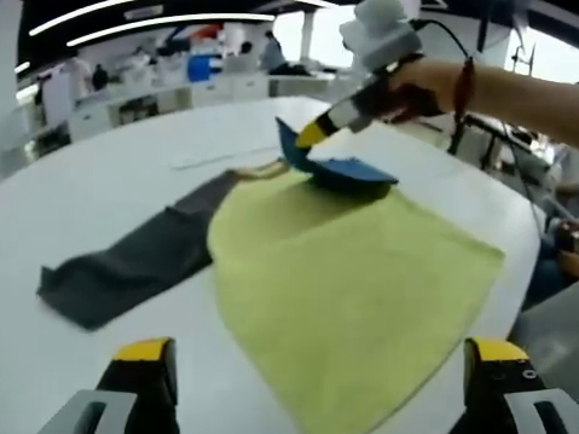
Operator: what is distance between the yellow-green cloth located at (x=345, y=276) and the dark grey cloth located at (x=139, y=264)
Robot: 23.8 centimeters
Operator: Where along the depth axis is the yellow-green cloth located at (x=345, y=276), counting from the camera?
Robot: 26.9 centimeters
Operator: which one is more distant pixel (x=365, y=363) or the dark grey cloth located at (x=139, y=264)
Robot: the dark grey cloth located at (x=139, y=264)
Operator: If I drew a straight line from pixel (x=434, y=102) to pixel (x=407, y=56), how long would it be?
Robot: 5.5 centimeters
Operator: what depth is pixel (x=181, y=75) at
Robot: 198.3 centimeters
